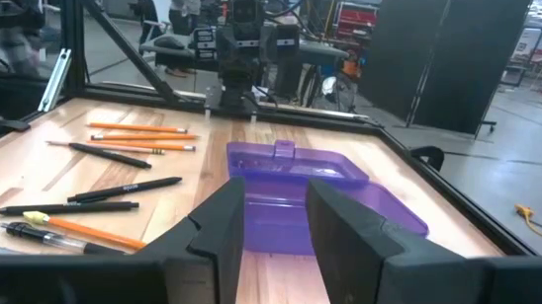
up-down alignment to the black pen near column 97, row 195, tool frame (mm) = 151 down
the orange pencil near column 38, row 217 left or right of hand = left
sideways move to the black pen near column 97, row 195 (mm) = 194 to the left
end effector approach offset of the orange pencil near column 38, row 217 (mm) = 186
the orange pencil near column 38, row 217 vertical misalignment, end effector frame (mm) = 143 down
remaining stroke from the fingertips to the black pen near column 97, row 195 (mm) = 243
